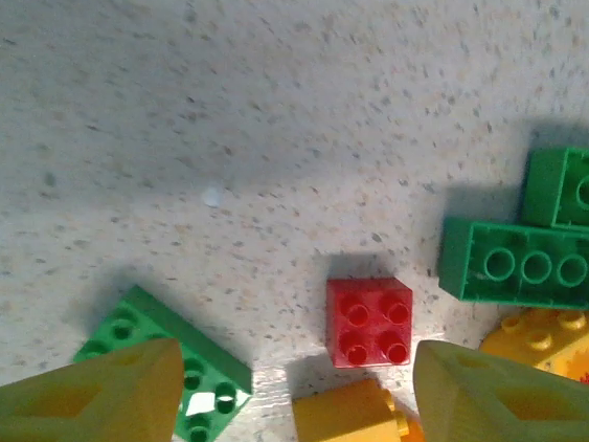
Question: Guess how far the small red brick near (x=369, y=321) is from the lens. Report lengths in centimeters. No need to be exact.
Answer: About 16 centimeters.

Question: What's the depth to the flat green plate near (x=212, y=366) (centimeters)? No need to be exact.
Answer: About 16 centimeters.

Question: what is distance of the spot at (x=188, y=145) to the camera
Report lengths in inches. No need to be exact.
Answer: About 6 inches.

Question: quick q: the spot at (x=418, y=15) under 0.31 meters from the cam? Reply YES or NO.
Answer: YES.

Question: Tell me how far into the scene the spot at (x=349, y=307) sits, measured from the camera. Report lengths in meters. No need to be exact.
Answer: About 0.16 meters.

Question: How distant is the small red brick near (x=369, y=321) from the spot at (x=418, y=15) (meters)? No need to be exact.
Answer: About 0.13 meters.

